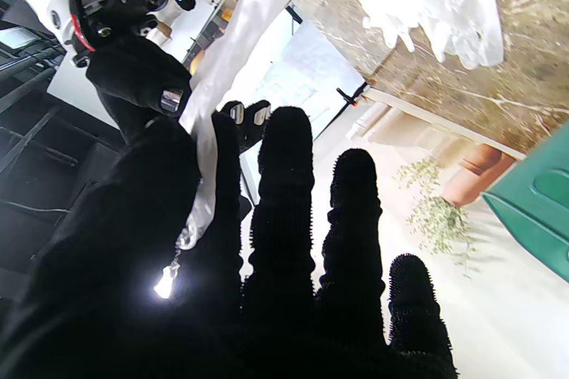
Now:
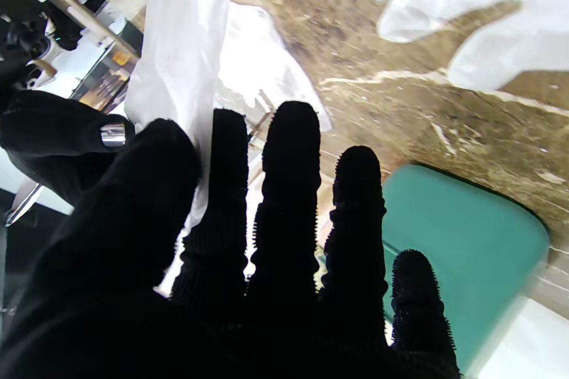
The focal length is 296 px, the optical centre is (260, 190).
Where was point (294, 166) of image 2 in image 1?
moved
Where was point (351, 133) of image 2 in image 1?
[531, 65]
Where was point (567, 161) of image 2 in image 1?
out of view
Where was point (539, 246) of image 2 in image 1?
out of view
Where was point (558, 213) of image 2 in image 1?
out of view
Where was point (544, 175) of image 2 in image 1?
out of view
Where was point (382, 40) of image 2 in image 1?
out of view
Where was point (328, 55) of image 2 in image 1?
out of view
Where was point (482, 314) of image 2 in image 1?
out of view
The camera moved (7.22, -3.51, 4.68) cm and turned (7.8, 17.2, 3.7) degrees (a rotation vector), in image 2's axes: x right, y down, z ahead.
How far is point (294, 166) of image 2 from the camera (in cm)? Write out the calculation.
Same point in image 1: it moved, so can't triangulate
Depth by eye ≈ 10.4 cm
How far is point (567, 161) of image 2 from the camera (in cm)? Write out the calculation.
Same point in image 1: out of view, so can't triangulate
Depth by eye ≈ 17.3 cm
